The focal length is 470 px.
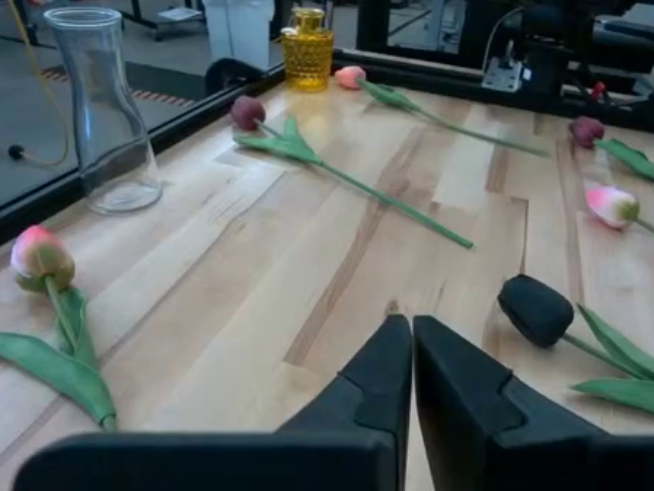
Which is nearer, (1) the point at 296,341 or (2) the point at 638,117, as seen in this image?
(1) the point at 296,341

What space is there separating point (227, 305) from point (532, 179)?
13.33 inches

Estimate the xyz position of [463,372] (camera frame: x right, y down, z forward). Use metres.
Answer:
(0.022, 0.020, 0.073)

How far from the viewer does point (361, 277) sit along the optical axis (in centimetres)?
33.5

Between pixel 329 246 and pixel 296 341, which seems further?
pixel 329 246

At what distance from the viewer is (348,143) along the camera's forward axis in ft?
1.725

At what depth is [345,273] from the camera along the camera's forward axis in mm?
339

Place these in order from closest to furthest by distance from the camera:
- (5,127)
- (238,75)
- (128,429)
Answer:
(128,429), (238,75), (5,127)

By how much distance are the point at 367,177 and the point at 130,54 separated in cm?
395.3

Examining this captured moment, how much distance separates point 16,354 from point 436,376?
0.854 ft

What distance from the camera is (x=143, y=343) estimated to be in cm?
28.1

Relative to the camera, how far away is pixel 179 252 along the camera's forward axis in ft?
1.160

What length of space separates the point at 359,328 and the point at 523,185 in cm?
27.1

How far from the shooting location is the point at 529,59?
0.642 meters

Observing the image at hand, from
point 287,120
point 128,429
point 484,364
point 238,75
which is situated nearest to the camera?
point 484,364

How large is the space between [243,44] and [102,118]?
122.62 inches

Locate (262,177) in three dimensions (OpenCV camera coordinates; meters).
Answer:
(-0.059, -0.065, 0.455)

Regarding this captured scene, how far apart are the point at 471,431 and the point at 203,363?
229mm

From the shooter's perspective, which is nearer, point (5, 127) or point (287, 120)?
point (287, 120)

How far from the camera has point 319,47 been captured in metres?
0.640

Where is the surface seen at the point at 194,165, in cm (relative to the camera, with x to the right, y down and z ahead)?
(-12.7, -7.7, 47.0)

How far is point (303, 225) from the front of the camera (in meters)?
0.388

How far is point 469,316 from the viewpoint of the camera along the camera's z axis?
0.304m
